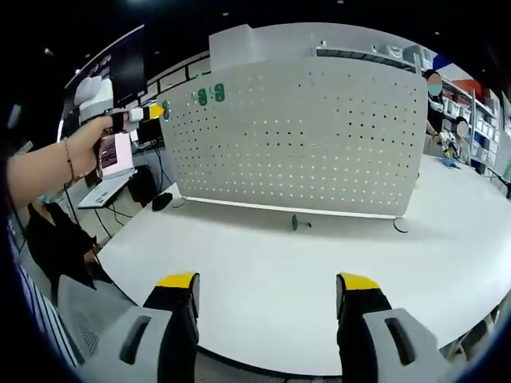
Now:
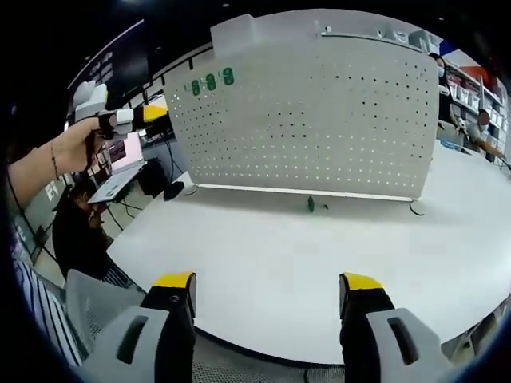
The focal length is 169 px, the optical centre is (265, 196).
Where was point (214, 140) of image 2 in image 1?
[202, 155]
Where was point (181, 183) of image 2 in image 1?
[170, 195]
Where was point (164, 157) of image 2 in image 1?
[155, 165]
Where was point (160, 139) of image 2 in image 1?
[151, 146]
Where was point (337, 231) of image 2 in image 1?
[319, 249]
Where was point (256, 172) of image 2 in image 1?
[242, 189]
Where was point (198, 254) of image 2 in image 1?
[184, 267]
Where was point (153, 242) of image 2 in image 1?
[141, 252]
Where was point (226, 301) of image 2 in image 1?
[210, 313]
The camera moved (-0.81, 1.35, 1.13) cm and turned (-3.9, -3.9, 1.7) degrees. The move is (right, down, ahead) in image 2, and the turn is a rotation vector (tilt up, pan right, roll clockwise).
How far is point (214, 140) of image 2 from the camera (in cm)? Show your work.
In image 1: (202, 155)
Lens distortion: small
Corrected for the turn = (202, 155) rotated by (3.9, 3.9, -1.7) degrees = (212, 145)
Parallax in y = 145 - 140 = 5 px, too small to triangulate
Estimated depth ≈ 42.8 cm
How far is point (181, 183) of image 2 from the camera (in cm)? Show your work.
In image 1: (170, 195)
Lens distortion: too large to triangulate
Estimated depth ≈ 58.0 cm
